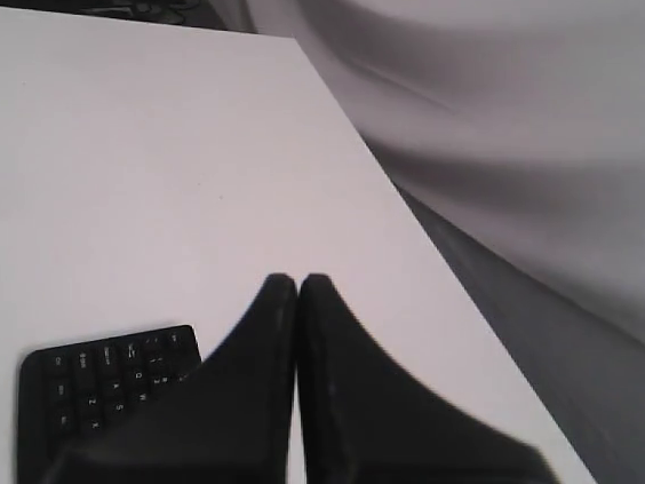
In the pointing direction, the distance still to close between the jaws and the keyboard at pixel (81, 387) is 269 millimeters.
Measured left/right from the fingertips, the keyboard at pixel (81, 387) sits 164 millimeters left.
Looking through the wrist camera, the vertical separation between the gripper's forward line and the keyboard at pixel (81, 387) is 233 millimeters down.
